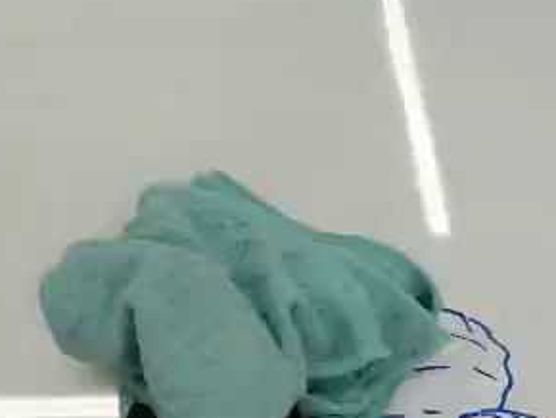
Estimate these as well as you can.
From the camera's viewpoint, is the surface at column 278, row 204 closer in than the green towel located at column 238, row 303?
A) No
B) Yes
A) No
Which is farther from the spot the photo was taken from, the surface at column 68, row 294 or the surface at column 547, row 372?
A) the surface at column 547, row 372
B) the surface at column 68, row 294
A) the surface at column 547, row 372
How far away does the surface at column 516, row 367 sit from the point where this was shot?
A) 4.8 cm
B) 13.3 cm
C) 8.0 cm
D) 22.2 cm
D) 22.2 cm
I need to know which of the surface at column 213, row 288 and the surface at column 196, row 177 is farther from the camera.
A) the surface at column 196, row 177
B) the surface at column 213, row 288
A) the surface at column 196, row 177
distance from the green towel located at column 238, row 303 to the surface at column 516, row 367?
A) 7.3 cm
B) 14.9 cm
B) 14.9 cm
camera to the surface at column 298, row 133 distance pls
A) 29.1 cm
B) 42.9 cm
A) 29.1 cm
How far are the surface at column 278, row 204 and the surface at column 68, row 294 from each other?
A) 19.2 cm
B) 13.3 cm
B) 13.3 cm
